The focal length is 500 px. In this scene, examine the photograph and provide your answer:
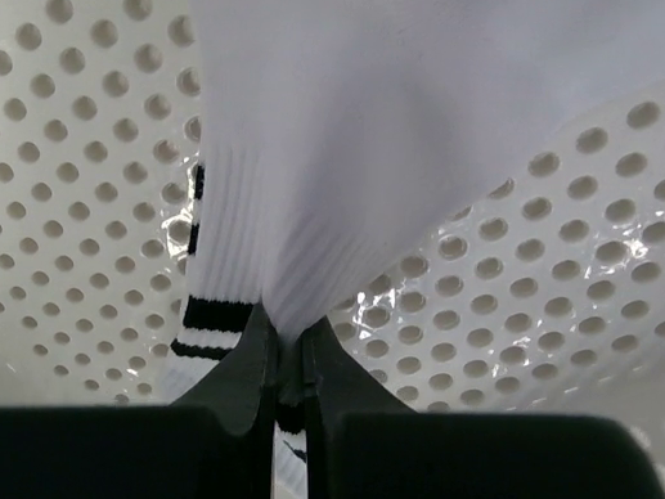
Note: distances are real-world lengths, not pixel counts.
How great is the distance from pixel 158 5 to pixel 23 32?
0.038 metres

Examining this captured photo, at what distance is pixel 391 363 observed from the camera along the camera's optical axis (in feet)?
0.533

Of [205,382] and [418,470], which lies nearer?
[418,470]

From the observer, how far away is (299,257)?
0.131 m

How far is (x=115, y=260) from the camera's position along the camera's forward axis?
0.153 metres

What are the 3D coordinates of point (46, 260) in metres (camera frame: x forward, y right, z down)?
(0.155, -0.092, 0.004)

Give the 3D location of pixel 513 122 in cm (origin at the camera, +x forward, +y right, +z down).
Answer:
(12.3, 4.4, -3.1)

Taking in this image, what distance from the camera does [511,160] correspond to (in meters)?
0.128

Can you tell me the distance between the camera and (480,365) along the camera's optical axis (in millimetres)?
160

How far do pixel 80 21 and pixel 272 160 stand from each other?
59 mm

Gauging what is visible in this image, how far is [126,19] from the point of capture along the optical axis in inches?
4.71

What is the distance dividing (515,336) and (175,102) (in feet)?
0.388

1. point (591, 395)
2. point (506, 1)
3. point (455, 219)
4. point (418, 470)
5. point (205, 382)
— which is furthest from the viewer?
point (591, 395)

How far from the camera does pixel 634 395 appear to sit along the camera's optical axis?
0.512ft

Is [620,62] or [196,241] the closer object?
[620,62]

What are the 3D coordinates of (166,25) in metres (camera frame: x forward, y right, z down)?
(0.119, -0.040, -0.055)

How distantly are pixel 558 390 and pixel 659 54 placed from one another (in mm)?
100

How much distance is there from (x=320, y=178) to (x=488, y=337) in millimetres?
72

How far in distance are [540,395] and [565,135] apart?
85 millimetres

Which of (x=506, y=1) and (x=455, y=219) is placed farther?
(x=455, y=219)

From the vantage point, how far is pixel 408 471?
0.103ft

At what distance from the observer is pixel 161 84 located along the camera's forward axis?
0.414 feet

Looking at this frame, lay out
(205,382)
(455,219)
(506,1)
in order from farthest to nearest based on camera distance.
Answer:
(455,219)
(506,1)
(205,382)
